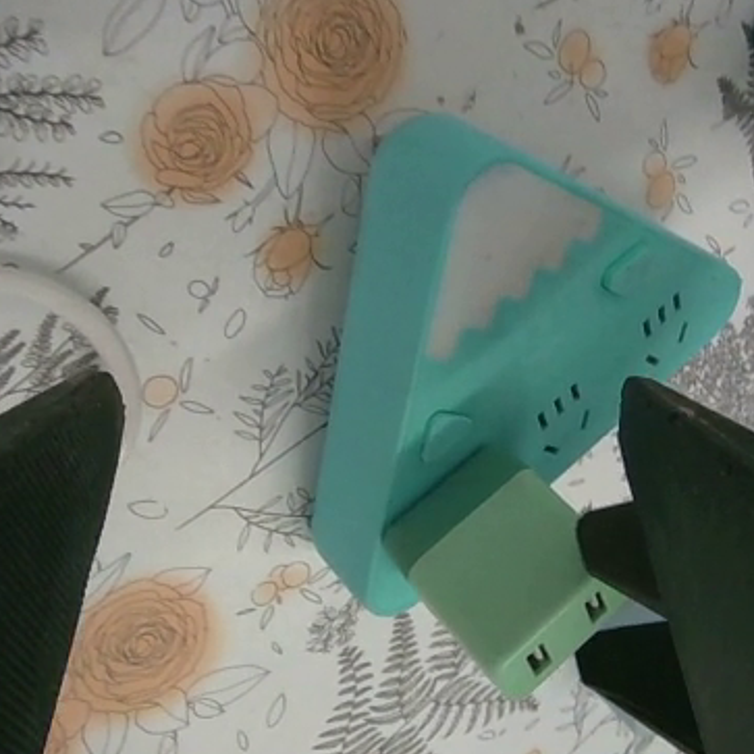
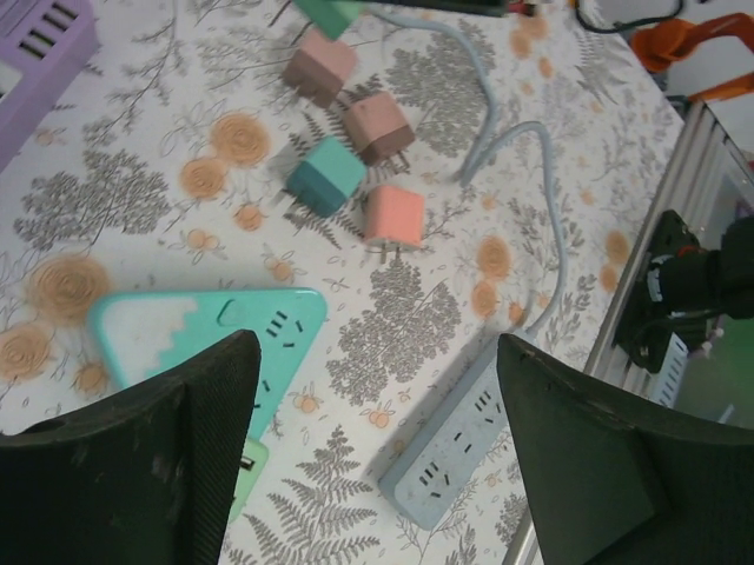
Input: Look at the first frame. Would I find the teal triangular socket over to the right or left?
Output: right
